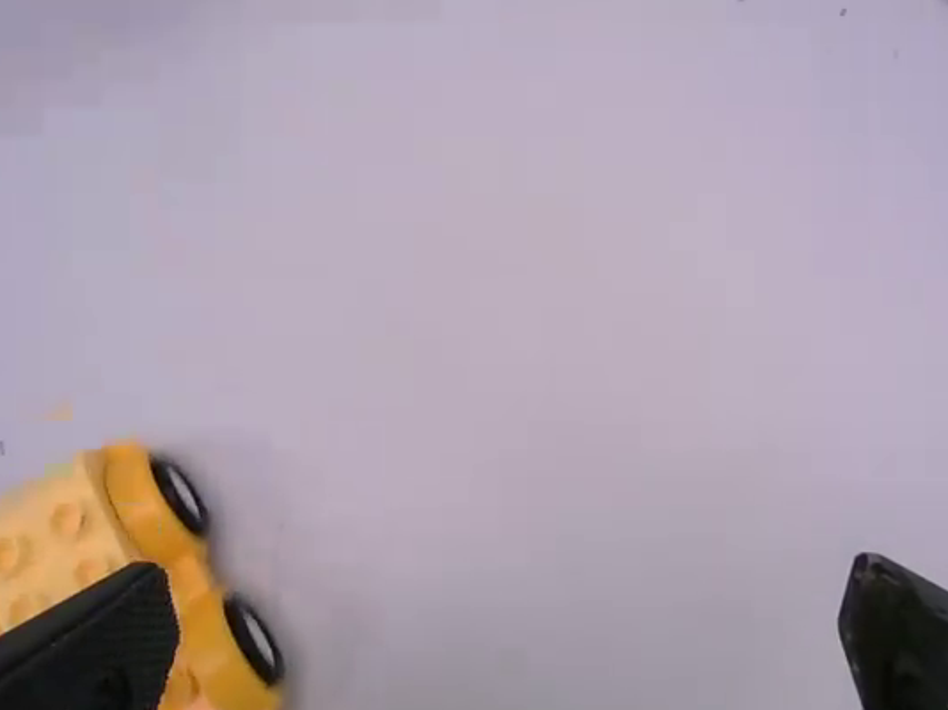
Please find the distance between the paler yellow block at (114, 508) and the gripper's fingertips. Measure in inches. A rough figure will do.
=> 5in
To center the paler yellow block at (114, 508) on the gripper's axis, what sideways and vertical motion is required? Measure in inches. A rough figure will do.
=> left by 4in / down by 2in
